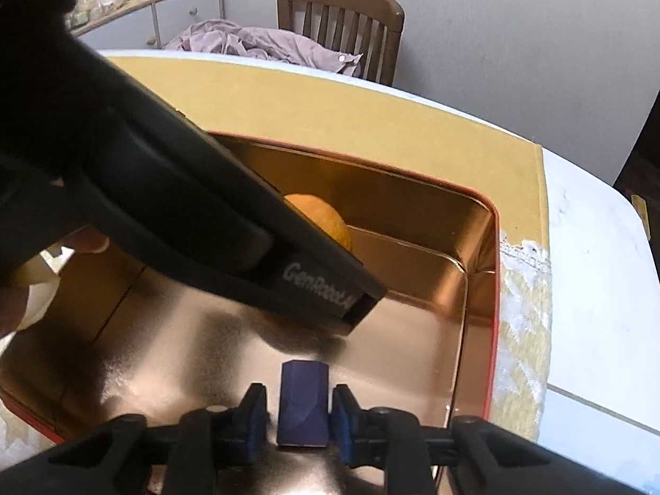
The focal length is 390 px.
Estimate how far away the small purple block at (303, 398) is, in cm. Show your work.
Physical span: about 3.7 cm
Endpoints: (303, 360), (303, 446)
Span in pixels = 446 - 360 = 86 px
Depth = focal length * physical span / span in pixels = 390 * 3.7 / 86 = 16.8 cm
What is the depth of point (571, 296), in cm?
22.6
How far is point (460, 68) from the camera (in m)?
0.853
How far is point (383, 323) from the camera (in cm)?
20.7
